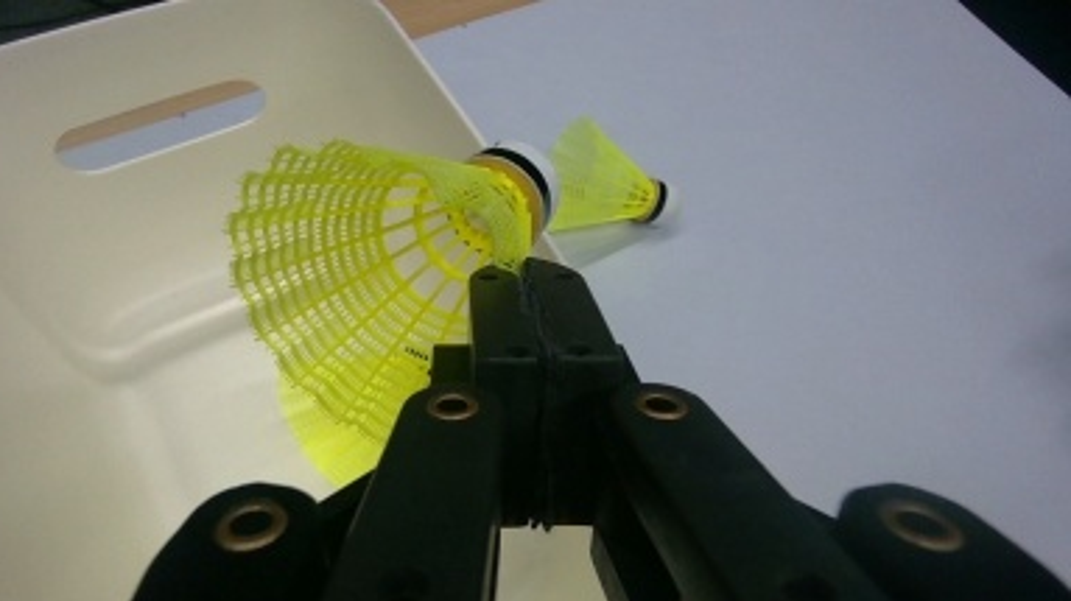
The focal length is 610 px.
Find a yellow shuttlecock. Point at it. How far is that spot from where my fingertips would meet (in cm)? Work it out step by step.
Where the fingertips would meet: at (505, 309), depth ≈ 10.8 cm
Yellow shuttlecock: at (611, 191), depth ≈ 33.5 cm
Ahead = object depth − fingertip depth = 33.5 − 10.8 = 22.7 cm
Right of the fingertips ≈ 6.8 cm
Down from the fingertips ≈ -7.5 cm
Straight-line distance = √(ahead² + right² + down²) = √(22.7² + 6.8² + (-7.5)²) = 24.9 cm
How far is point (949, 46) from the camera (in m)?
0.484
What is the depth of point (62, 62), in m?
0.213
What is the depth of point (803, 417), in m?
0.337
